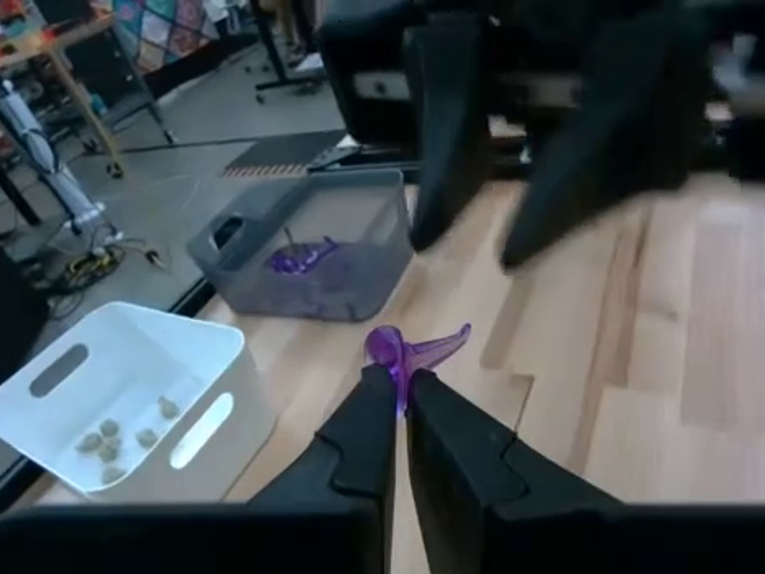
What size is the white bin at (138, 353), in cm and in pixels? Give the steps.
True size ≈ 16.4 cm
Edge pixels: (75, 489), (197, 321)
Size in pixels = √((197 - 75)² + (489 - 321)²) = 208 px
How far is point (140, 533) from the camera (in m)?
0.035
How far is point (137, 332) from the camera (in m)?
0.473
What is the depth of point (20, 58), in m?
3.433
